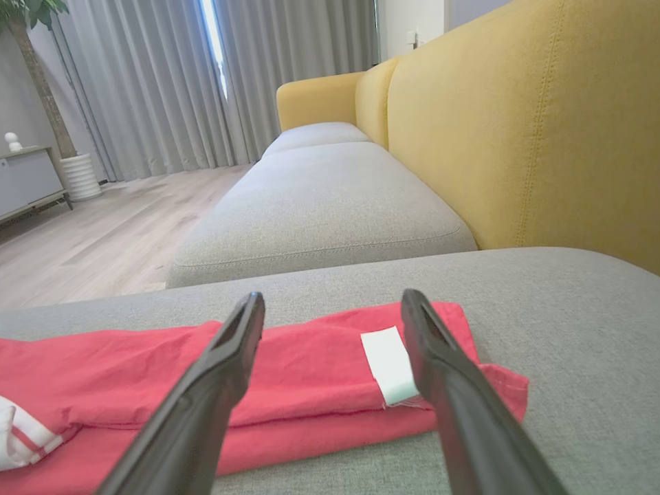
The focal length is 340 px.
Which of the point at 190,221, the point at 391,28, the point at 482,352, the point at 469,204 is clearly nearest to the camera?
the point at 482,352

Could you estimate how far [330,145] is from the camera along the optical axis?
1429 millimetres

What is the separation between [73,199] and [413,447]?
3.497 m

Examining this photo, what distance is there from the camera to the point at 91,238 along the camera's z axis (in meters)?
1.886

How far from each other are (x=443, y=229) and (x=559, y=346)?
0.354 metres

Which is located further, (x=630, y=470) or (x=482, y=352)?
(x=482, y=352)

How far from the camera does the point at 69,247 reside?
5.893 ft

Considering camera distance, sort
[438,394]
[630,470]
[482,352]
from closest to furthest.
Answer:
[438,394], [630,470], [482,352]

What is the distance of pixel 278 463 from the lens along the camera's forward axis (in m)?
0.174

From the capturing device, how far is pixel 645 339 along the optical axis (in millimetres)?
240

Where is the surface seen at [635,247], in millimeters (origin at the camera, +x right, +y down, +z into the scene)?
(470, -1, 510)

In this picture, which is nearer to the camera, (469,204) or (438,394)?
(438,394)

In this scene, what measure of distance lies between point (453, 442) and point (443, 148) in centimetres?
77.9

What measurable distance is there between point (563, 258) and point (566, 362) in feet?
0.668

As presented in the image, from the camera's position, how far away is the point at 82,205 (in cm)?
271.2

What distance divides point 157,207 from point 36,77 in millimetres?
1519

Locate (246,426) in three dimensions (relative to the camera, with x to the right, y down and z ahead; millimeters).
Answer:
(-47, 101, 183)

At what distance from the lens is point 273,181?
2.909 feet

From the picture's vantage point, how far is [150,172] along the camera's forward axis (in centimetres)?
359.0

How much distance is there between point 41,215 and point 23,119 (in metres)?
0.788

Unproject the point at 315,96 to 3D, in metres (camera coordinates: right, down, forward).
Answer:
(-0.110, -1.106, 2.575)

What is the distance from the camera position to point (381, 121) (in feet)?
5.117

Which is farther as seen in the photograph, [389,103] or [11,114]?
[11,114]
